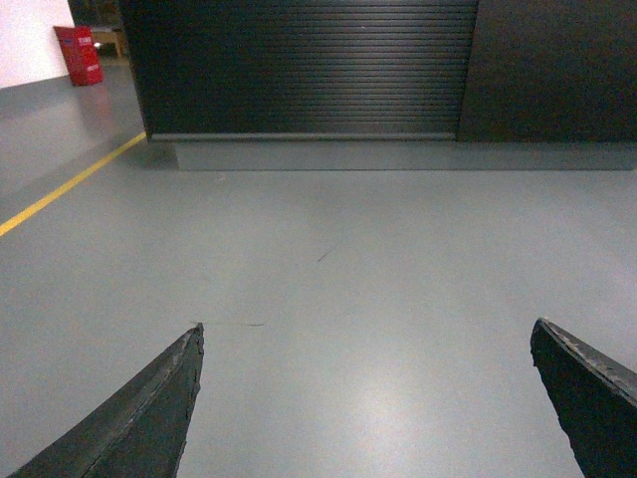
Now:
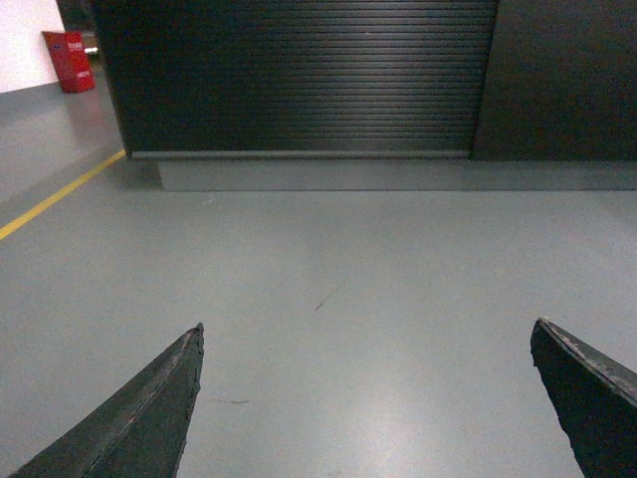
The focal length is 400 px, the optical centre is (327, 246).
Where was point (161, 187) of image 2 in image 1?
[177, 167]
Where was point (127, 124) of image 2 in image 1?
[148, 109]
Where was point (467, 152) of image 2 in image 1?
[453, 134]
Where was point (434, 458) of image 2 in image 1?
[413, 365]
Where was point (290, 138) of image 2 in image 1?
[294, 122]
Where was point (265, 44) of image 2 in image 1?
[272, 36]
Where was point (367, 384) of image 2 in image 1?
[361, 317]
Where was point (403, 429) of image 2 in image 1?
[389, 347]
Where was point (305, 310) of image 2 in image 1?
[308, 263]
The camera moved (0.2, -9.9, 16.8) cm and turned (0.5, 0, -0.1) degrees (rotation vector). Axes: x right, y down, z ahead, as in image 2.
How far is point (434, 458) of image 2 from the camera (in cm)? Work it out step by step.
Same point in image 1: (413, 365)
Lens distortion: small
With the camera's turn undone = (413, 365) rotated by (-0.5, 0, 0.1) degrees = (413, 369)
Parallax in y = 369 - 458 = -89 px
Pixels from centre = 369 - 246 = 123 px
Depth = (focal length * move down - pixels from centre * move ahead) / parallax = (400 * (-9.9) - 123 * 16.8) / (-89) = (-3960 - 2066.4) / (-89) = -6026.4 / (-89) = 67.7 cm
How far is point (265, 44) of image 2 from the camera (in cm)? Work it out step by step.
Same point in image 1: (272, 36)
Lens distortion: small
With the camera's turn undone = (272, 36) rotated by (-0.5, 0, 0.1) degrees = (273, 40)
Parallax in x = 273 - 265 = 8 px, too small to triangulate
Estimated depth: about 131.5 cm
